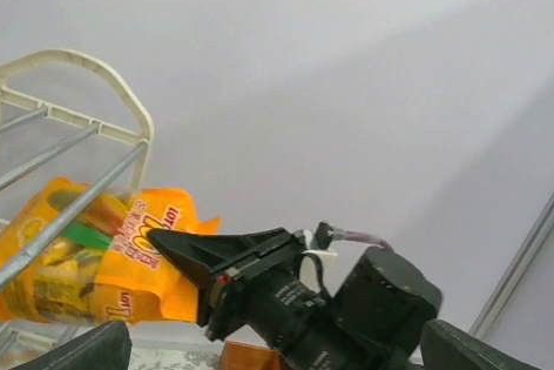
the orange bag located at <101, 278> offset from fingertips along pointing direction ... 14.7 centimeters
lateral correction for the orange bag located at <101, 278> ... left
